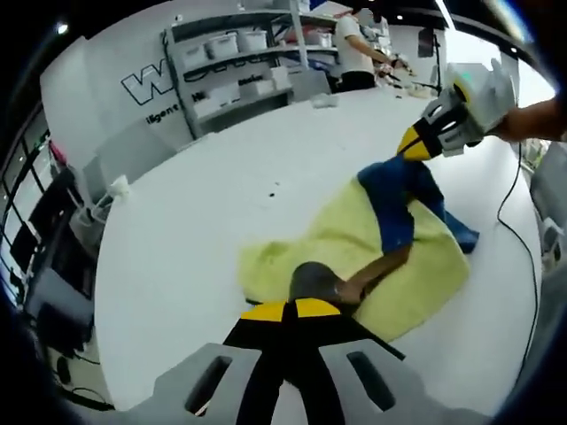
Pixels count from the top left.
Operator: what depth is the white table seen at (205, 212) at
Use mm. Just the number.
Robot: 346
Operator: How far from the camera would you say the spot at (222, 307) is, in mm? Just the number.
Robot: 204
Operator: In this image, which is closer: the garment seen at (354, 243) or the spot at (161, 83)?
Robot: garment seen at (354, 243)
